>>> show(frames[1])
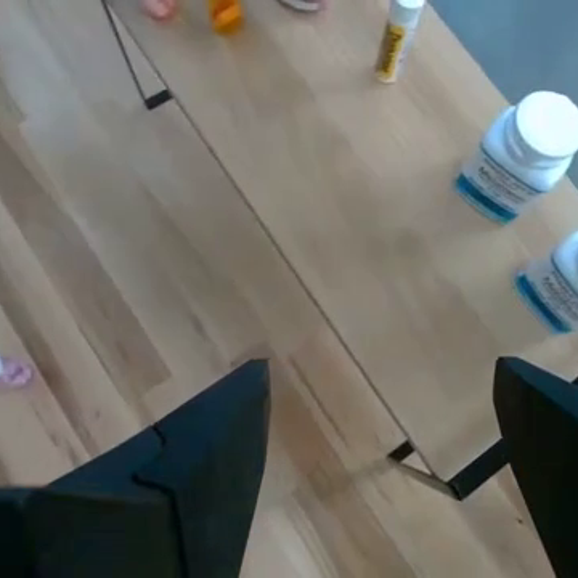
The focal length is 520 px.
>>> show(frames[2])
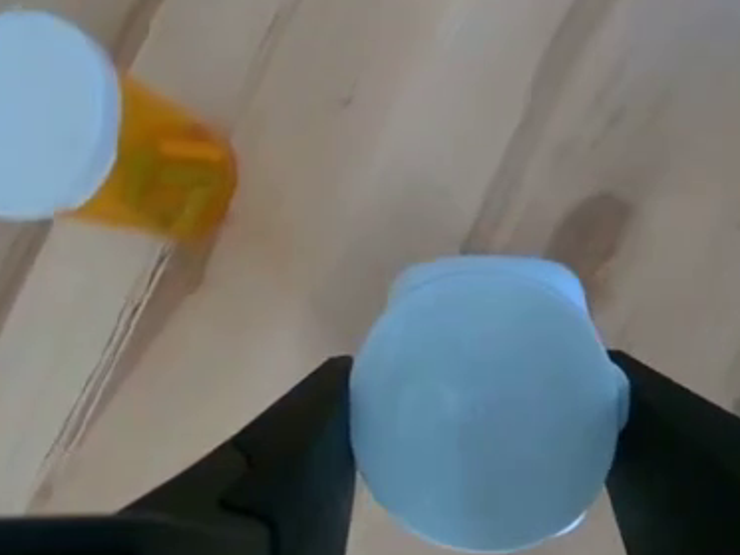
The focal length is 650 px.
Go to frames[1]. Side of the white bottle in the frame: right.
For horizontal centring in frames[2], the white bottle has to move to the left.
